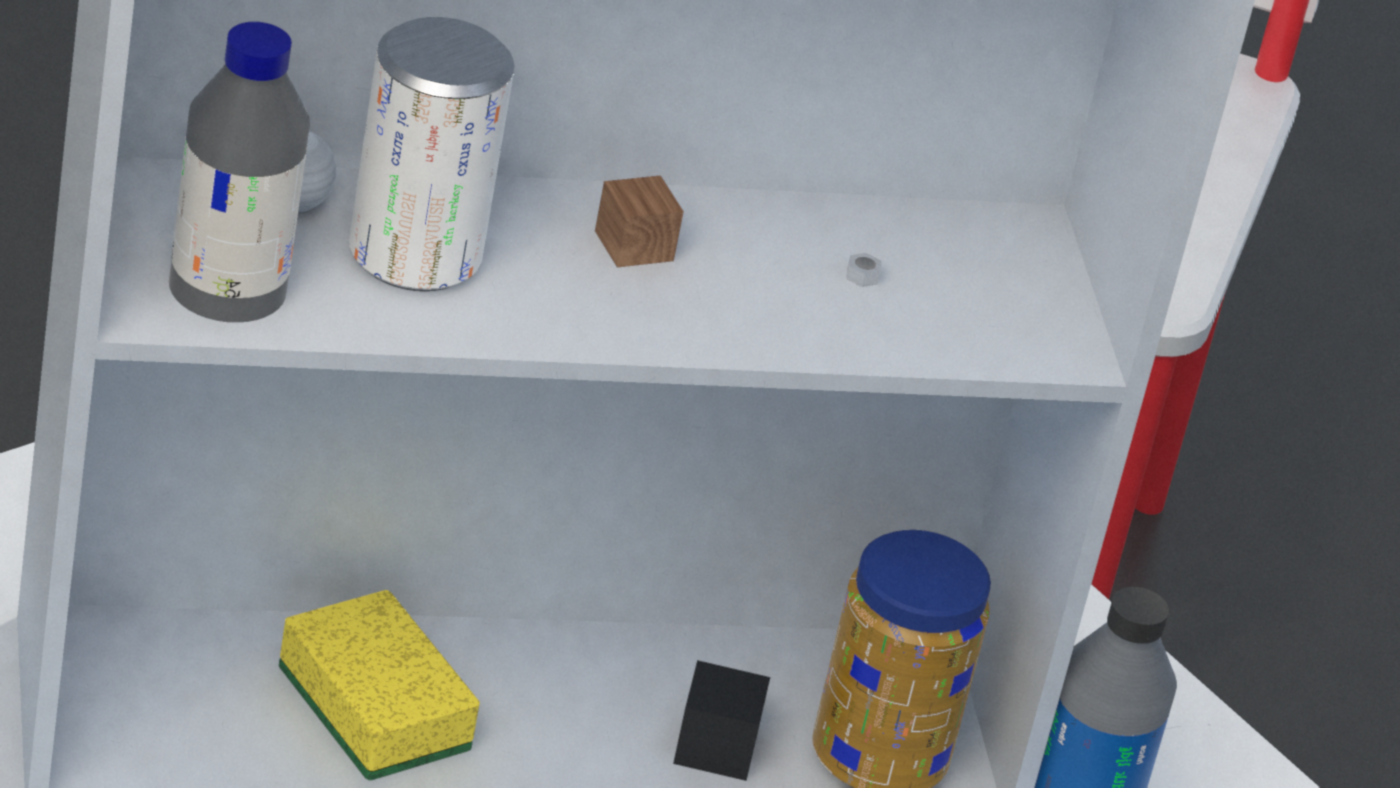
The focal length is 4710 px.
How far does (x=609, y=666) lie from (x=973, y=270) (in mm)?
327

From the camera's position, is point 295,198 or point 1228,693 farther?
point 1228,693

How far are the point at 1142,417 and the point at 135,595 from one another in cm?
125.7

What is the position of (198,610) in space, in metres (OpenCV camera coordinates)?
(-0.270, 0.117, 2.533)

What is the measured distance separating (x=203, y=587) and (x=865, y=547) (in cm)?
36.1

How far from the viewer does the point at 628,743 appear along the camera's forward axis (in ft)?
8.220

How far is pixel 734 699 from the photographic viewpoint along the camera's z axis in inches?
97.87

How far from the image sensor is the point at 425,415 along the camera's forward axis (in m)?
2.473

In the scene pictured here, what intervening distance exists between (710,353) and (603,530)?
0.885 ft

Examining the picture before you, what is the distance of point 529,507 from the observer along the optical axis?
8.277ft

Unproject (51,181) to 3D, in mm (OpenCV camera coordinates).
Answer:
(-585, -192, 4245)

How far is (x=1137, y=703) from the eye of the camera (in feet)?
7.998

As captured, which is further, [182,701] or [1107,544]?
[1107,544]

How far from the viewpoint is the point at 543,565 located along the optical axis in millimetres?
2550

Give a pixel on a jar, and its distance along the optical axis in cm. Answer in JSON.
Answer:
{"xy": [902, 661], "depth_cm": 244.1}

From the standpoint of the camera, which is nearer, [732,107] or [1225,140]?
[732,107]

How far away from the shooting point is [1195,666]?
3967mm

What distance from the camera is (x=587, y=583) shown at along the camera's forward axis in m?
2.562

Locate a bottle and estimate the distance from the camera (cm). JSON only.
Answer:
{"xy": [1113, 700], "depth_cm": 243.7}
